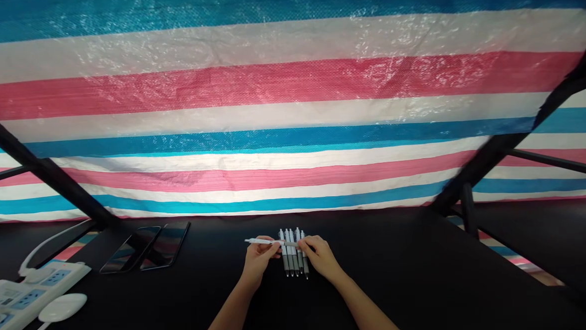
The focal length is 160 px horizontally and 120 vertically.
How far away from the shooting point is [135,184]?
35.6cm

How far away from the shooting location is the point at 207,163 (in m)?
0.358

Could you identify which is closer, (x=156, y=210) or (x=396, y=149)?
(x=396, y=149)

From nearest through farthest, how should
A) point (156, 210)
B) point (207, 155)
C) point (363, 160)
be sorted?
point (207, 155) → point (363, 160) → point (156, 210)

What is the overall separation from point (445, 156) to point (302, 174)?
390mm

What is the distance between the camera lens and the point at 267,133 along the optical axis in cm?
30.6

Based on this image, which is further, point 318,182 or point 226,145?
point 318,182

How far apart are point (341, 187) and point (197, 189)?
378mm

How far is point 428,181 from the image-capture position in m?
0.521

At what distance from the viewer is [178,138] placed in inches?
11.71

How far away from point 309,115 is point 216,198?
35.0 cm

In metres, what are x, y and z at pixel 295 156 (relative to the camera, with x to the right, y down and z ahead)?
(0.004, -0.024, 0.346)

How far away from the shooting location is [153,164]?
13.89 inches

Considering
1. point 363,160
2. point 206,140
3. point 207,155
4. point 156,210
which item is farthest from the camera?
point 156,210

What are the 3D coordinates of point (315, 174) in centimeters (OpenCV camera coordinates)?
(5.4, 3.1, 39.1)

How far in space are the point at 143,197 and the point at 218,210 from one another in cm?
21.4

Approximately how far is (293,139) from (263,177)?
0.474ft

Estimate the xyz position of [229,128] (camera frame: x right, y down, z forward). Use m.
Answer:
(-0.121, -0.093, 0.290)

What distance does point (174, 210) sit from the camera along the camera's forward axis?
0.444m

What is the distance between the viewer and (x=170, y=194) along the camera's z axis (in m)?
0.380

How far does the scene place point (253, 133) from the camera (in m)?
0.302

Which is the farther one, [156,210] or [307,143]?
[156,210]

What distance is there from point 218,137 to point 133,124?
0.168m
